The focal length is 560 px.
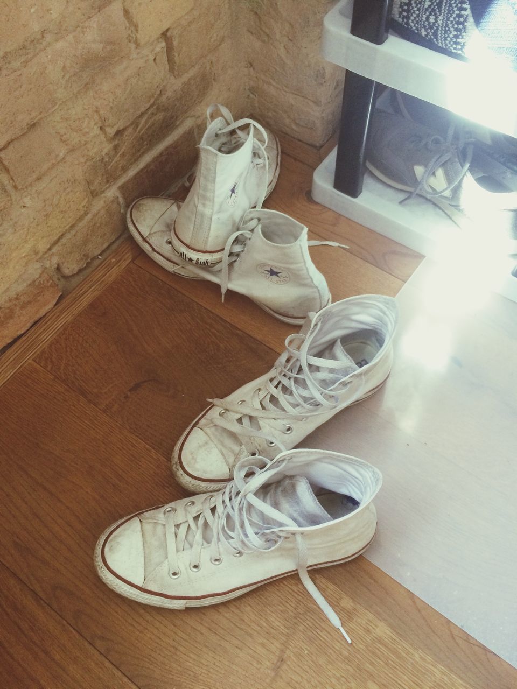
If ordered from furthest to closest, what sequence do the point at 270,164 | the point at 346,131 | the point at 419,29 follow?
the point at 270,164 → the point at 346,131 → the point at 419,29

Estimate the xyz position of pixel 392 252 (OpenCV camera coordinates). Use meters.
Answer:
(0.28, -0.19, 1.15)

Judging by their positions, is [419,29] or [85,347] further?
[85,347]

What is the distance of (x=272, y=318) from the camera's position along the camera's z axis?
1080 millimetres

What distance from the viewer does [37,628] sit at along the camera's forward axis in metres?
0.84

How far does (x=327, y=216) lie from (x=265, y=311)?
27 centimetres

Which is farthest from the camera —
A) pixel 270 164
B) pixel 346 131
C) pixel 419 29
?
pixel 270 164

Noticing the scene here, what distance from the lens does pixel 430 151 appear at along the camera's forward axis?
1060 millimetres

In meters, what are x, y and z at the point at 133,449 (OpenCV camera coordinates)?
(-0.22, 0.18, 0.96)

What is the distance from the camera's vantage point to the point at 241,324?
3.52ft

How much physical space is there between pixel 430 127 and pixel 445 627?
2.94ft

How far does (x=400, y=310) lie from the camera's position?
110cm

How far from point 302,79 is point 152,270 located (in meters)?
0.50

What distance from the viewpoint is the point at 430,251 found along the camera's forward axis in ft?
3.71

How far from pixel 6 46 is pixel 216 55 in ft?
1.60

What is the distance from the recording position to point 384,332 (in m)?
0.89

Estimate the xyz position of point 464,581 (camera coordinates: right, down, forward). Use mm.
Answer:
(322, 370, 872)

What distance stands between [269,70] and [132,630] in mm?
1087

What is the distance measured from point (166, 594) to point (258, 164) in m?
0.77

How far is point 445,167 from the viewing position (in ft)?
3.44

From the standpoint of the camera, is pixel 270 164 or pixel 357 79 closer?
pixel 357 79

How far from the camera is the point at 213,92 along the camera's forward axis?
116 cm
